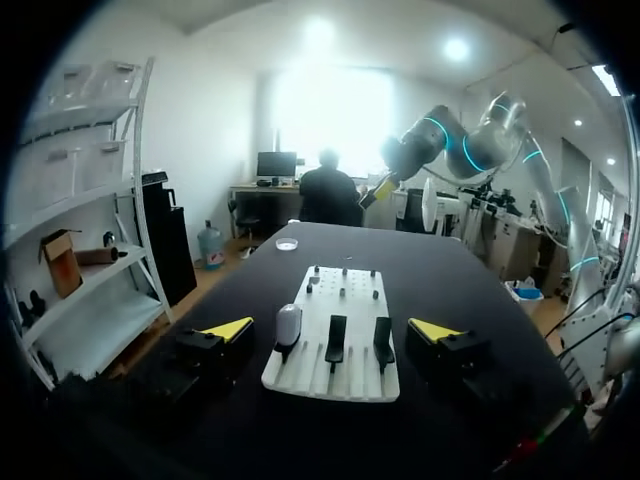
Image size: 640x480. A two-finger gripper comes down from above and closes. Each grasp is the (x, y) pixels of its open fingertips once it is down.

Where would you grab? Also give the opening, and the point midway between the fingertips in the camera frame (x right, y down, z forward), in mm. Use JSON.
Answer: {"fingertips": [[270, 331], [306, 335]], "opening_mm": 46, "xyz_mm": [-51, 109, 240]}

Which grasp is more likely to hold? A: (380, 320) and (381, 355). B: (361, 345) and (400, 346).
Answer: B

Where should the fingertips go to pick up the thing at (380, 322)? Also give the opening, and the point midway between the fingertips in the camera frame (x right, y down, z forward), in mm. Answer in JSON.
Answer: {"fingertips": [[365, 348], [396, 349]], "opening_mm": 40, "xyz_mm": [66, 132, 239]}

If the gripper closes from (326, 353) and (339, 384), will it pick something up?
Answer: No

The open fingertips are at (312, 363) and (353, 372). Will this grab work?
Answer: Yes

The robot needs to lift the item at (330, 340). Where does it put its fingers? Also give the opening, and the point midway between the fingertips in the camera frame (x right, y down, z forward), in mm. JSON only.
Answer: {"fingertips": [[318, 346], [351, 350]], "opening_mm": 42, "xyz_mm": [7, 129, 240]}

